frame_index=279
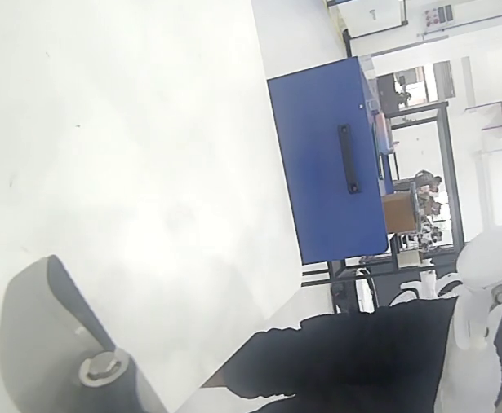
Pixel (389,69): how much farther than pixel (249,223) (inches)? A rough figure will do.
217 in
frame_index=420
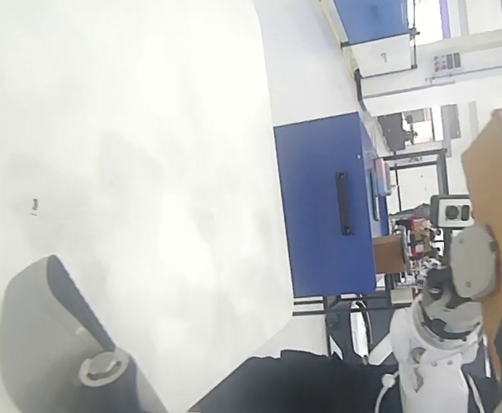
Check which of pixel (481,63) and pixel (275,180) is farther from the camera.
pixel (481,63)
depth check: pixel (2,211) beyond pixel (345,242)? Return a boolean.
false
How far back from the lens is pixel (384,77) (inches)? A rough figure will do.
235 in
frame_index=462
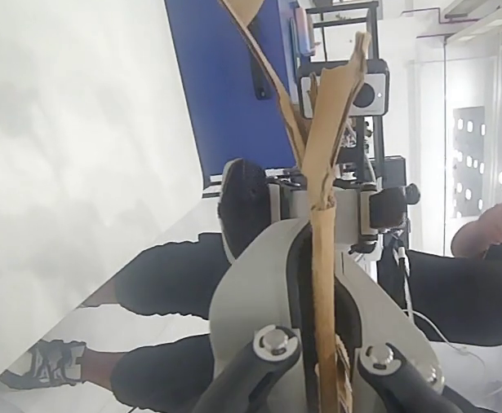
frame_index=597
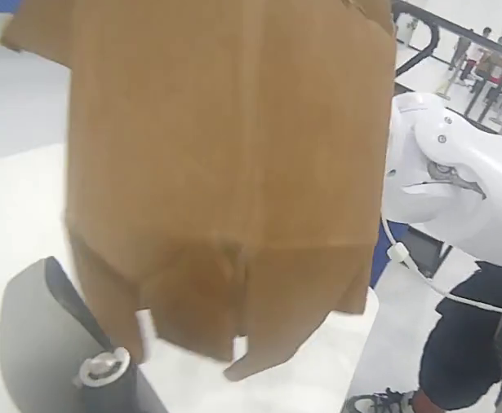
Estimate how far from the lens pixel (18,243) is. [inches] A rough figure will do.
20 in
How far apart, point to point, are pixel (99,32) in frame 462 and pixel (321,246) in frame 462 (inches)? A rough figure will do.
17 in
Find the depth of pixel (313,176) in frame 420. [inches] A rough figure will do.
35 in
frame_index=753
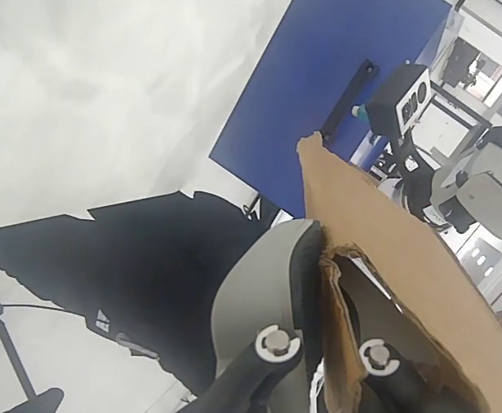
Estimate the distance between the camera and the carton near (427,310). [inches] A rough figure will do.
4 in
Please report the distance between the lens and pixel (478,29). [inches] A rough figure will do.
200 in
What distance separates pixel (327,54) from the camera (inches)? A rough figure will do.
24 in
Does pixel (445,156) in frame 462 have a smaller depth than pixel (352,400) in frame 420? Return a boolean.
false
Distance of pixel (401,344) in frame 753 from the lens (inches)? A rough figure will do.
4 in
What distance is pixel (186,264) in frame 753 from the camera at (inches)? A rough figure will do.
31 in
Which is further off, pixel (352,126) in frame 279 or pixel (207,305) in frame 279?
pixel (352,126) in frame 279
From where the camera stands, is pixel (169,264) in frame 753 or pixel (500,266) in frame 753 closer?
pixel (169,264) in frame 753
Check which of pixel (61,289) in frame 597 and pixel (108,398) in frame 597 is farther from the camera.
pixel (61,289) in frame 597
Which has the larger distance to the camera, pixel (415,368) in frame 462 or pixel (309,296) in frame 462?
pixel (309,296) in frame 462
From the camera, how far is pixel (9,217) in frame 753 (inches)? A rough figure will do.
14 in
